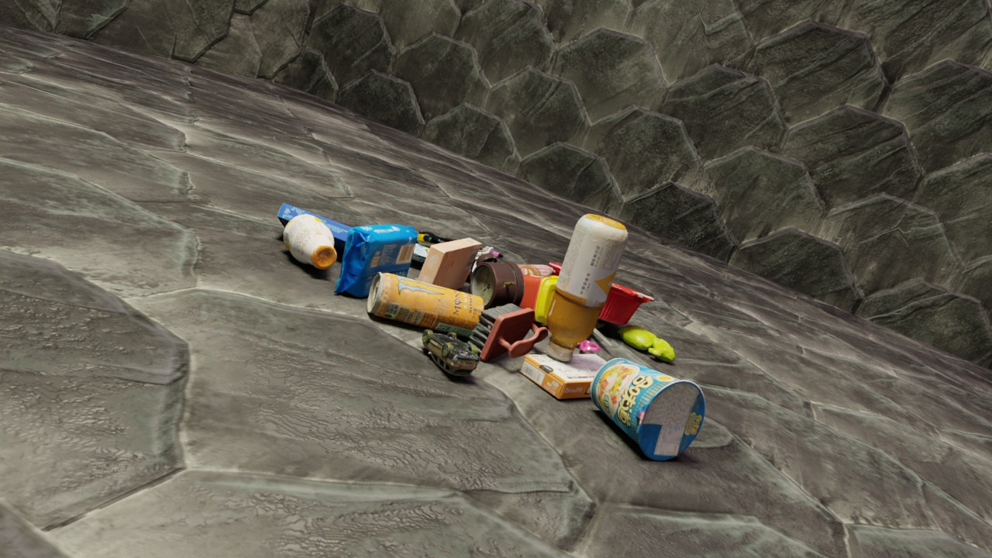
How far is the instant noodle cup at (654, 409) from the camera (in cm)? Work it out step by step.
Opposite edges: (606, 361), (689, 445)
Actual size ~ 13.9 cm
Size in pixels = sqrt((689 - 606)**2 + (445 - 361)**2) = 118 px
Focal length ~ 710 px
Depth = focal length * actual size / size in pixels = 710 * 13.9 / 118 = 83.6 cm
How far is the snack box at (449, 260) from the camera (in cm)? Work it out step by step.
Opposite edges: (467, 237), (447, 288)
Actual size ~ 8.4 cm
Size in pixels = sqrt((467 - 447)**2 + (288 - 237)**2) = 55 px
Depth = focal length * actual size / size in pixels = 710 * 8.4 / 55 = 108.4 cm
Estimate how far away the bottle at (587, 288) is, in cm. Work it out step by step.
Opposite edges: (606, 216), (558, 360)
Actual size ~ 19.5 cm
Size in pixels = sqrt((606 - 558)**2 + (360 - 216)**2) = 152 px
Depth = focal length * actual size / size in pixels = 710 * 19.5 / 152 = 91.1 cm
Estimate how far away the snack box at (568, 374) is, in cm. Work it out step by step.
Opposite edges: (521, 364), (605, 363)
Actual size ~ 11.1 cm
Size in pixels = sqrt((605 - 521)**2 + (364 - 363)**2) = 84 px
Depth = focal length * actual size / size in pixels = 710 * 11.1 / 84 = 93.8 cm
